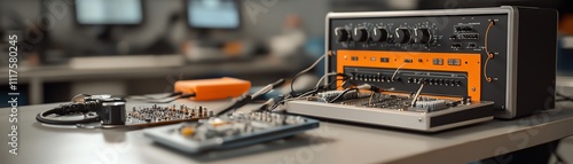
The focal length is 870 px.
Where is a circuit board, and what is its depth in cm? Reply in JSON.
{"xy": [393, 109], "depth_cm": 116.4}
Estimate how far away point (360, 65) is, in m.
1.411
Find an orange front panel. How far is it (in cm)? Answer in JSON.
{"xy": [417, 63], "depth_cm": 133.0}
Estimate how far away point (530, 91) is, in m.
1.284
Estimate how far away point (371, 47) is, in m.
1.386
